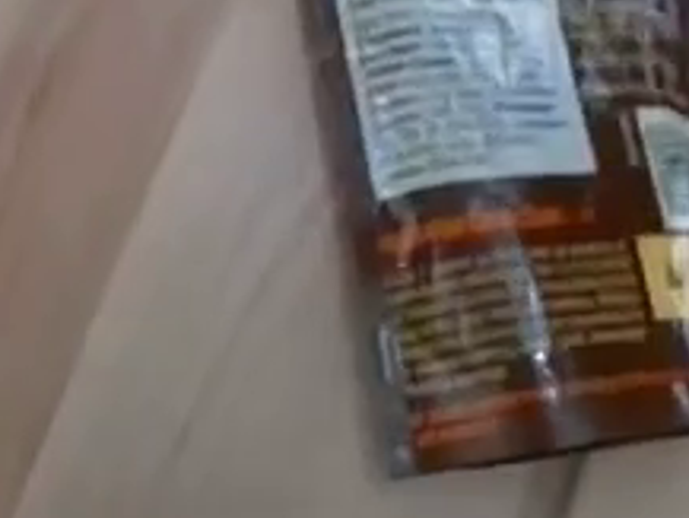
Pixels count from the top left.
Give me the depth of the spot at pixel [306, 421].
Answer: Maybe 17 cm.
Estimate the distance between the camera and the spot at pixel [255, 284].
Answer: 18 cm, roughly.
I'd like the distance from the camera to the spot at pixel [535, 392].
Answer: Somewhere near 17 cm.
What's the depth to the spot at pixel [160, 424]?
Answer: About 17 cm.
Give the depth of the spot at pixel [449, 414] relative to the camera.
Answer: 17 cm.
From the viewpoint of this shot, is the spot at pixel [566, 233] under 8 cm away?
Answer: no
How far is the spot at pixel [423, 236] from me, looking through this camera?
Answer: It's 18 cm away.
